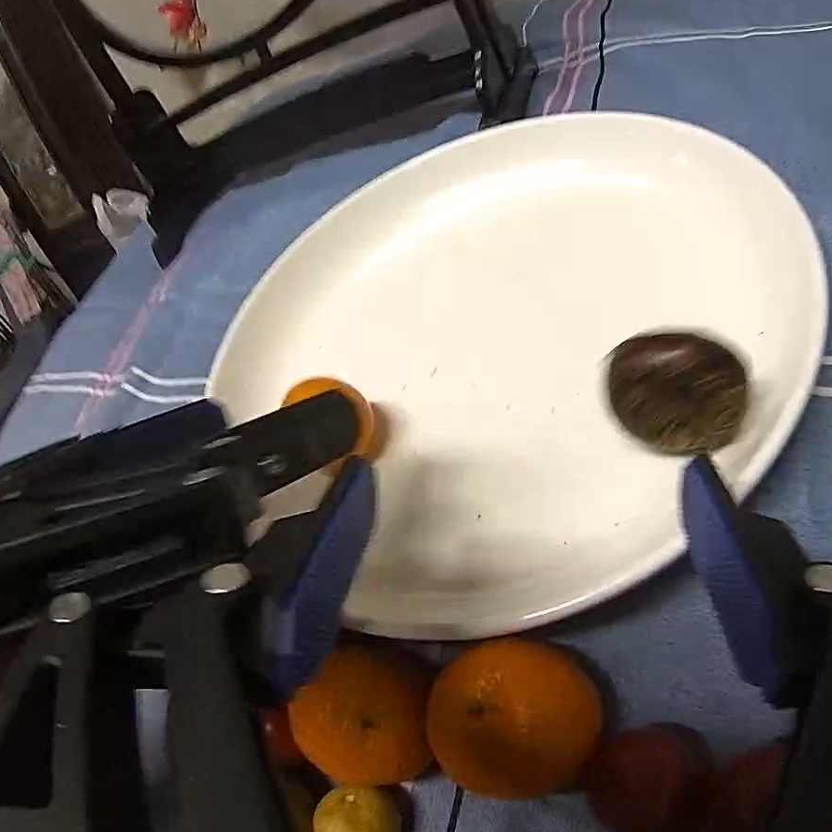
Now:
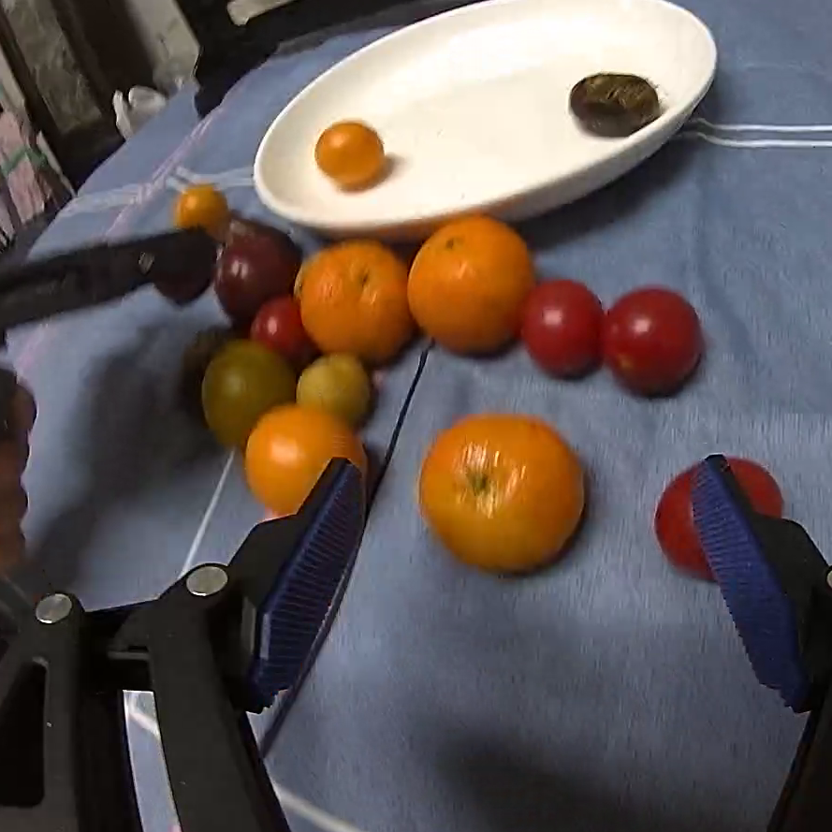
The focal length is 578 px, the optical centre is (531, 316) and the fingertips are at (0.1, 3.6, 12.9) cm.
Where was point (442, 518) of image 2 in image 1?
out of view
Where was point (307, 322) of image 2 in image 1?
[309, 751]
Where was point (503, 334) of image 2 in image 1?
[562, 787]
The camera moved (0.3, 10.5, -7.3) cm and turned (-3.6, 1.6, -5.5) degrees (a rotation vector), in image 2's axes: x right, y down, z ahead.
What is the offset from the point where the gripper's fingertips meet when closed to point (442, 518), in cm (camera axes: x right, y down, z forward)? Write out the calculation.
In image 1: out of view, so can't triangulate
Estimated depth ≈ 13.8 cm
Right of the camera ≈ -2.2 cm
Down from the camera ≈ 5.1 cm
Offset = (right, down, depth) − fingertips = (-2.2, 5.1, 13.8) − (0.1, 3.6, 12.9) = (-2.3, 1.5, 0.9) cm
Between the fingers? maybe
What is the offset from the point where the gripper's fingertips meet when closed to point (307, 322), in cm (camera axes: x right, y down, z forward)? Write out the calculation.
In image 1: (309, 751)
Lens distortion: too large to triangulate
Estimated depth ≈ 20.0 cm
Right of the camera ≈ -8.2 cm
Down from the camera ≈ 0.2 cm
Offset = (right, down, depth) − fingertips = (-8.2, 0.2, 20.0) − (0.1, 3.6, 12.9) = (-8.3, -3.4, 7.1) cm
Between the fingers? no
